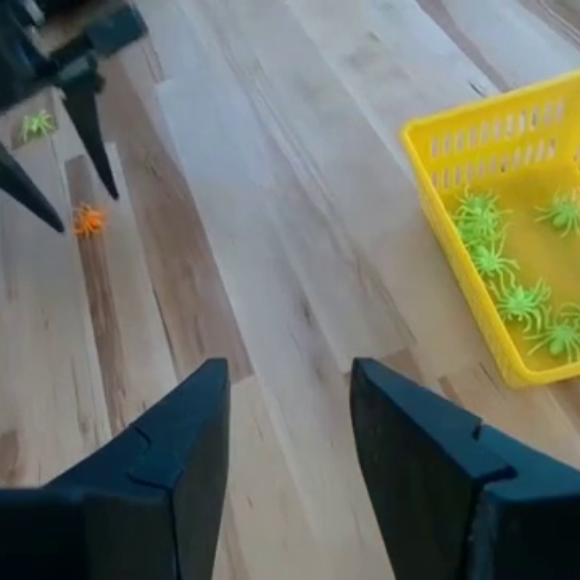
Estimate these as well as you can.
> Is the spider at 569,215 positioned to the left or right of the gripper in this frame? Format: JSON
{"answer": "right"}
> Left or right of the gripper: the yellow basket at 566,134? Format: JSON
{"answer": "right"}
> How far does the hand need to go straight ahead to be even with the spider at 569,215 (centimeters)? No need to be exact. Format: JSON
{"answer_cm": 19}
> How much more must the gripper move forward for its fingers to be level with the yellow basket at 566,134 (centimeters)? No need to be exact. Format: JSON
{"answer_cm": 21}
